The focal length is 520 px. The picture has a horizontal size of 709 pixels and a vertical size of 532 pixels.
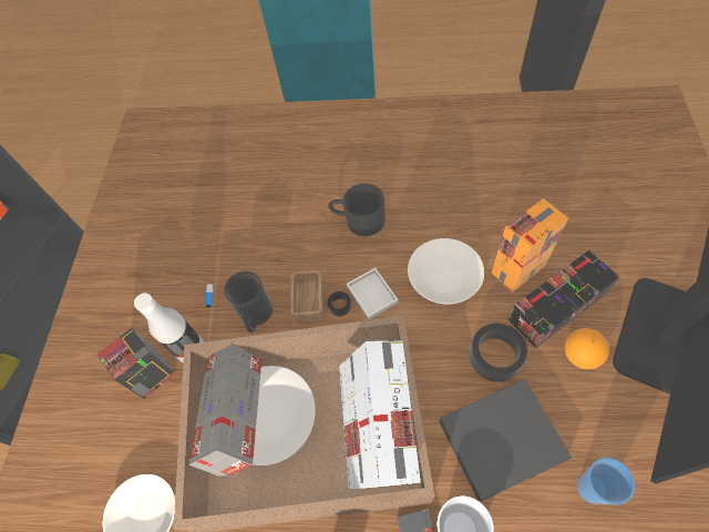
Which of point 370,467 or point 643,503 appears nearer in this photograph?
point 370,467

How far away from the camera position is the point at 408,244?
1144mm

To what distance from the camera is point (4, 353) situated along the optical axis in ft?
5.193

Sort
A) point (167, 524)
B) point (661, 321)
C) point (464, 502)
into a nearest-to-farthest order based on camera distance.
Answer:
point (464, 502)
point (167, 524)
point (661, 321)

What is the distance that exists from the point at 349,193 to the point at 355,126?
0.273 metres

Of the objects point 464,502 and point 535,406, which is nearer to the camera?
point 464,502

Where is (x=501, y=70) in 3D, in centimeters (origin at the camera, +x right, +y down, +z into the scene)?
(68.8, -91.6, 242.3)

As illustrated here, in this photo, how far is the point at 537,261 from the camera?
101.6 centimetres

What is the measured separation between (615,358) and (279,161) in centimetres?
86.9

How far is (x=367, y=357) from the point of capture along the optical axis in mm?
790

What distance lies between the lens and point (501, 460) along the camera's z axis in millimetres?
872

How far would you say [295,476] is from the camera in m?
0.920

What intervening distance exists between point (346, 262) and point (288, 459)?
0.422 meters

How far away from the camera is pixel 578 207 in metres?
1.155

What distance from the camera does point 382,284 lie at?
1096 mm

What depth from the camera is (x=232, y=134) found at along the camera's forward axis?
4.446ft

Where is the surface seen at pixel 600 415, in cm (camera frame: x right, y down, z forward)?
(44.4, 26.9, 93.2)

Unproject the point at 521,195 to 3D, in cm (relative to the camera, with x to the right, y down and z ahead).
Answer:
(38.2, -16.1, 118.4)

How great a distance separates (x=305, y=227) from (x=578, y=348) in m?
0.625

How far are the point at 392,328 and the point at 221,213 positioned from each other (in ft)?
1.763

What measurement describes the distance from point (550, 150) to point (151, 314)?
96.3 cm

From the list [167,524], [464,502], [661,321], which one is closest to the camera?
[464,502]

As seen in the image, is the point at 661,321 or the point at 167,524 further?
the point at 661,321
